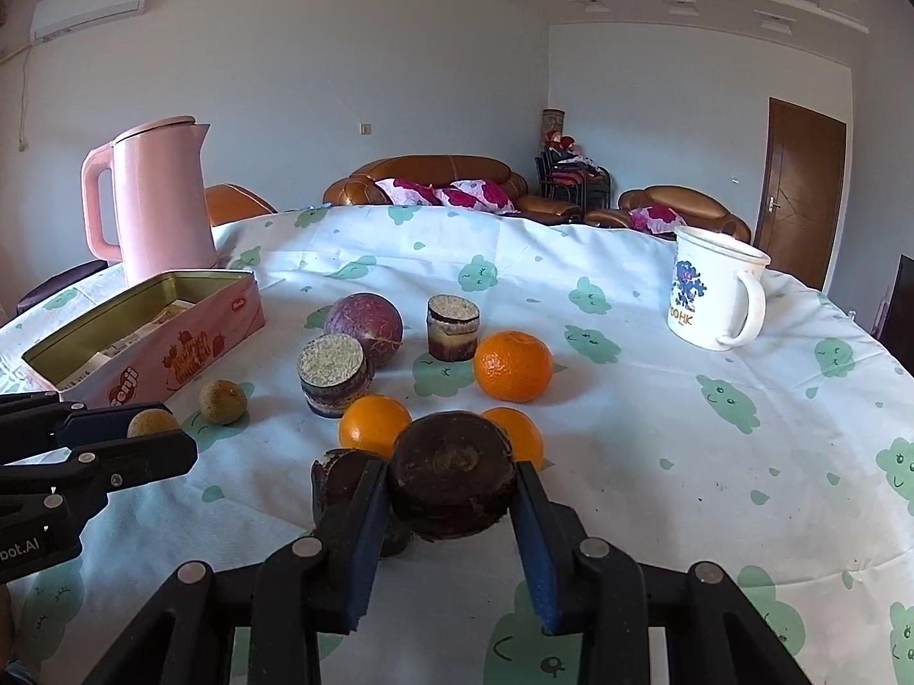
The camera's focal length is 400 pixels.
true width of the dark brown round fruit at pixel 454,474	3.5 centimetres
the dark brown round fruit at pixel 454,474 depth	10.4 centimetres
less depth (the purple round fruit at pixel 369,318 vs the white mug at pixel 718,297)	The purple round fruit
